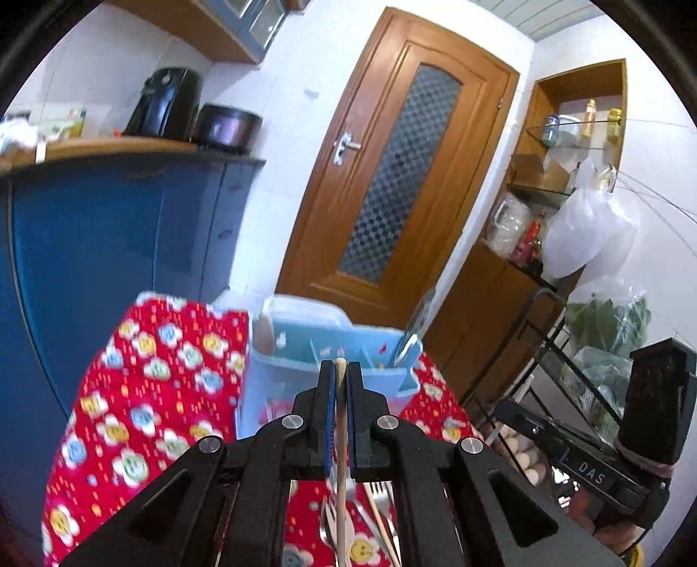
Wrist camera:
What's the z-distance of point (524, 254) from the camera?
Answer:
0.935 metres
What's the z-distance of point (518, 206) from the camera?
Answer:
1.028 metres
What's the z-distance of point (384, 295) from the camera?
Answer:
1.542 metres
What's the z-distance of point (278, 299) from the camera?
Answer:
0.389 metres
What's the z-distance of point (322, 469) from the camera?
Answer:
0.064 metres
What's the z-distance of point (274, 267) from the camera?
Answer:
1.494 metres
